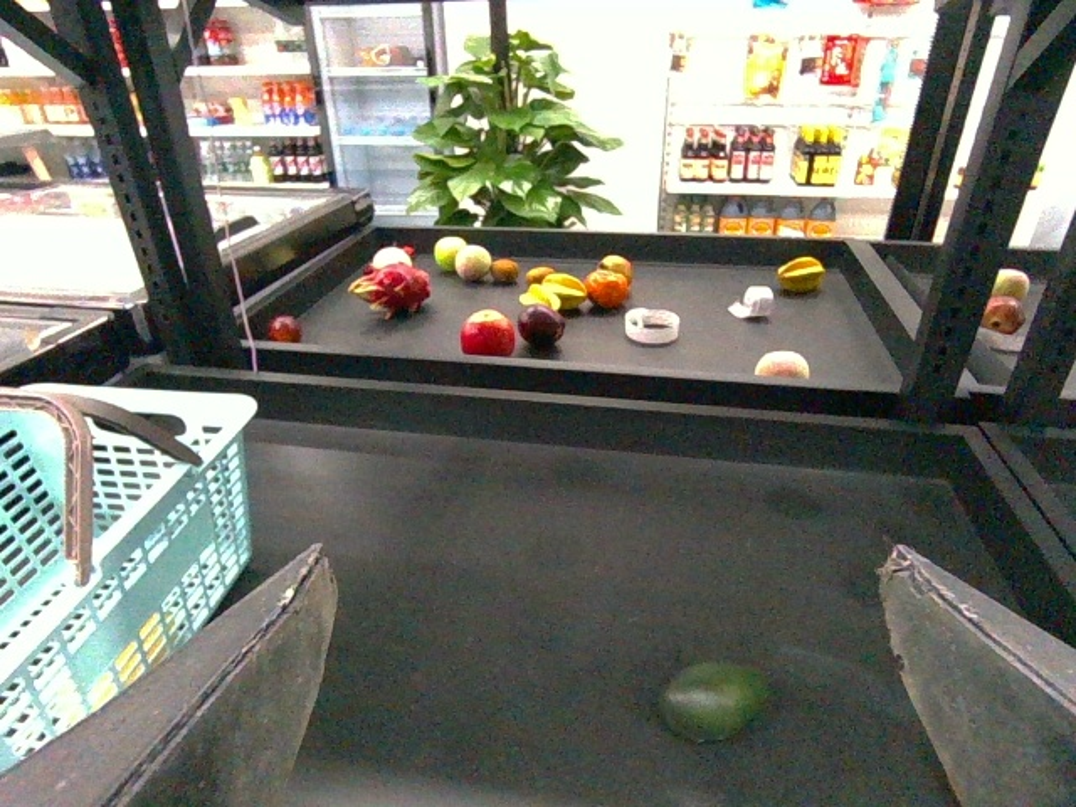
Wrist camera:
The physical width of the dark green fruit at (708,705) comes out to 59mm.
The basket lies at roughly 475mm from the camera.
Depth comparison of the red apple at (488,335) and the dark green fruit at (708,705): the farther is the red apple.
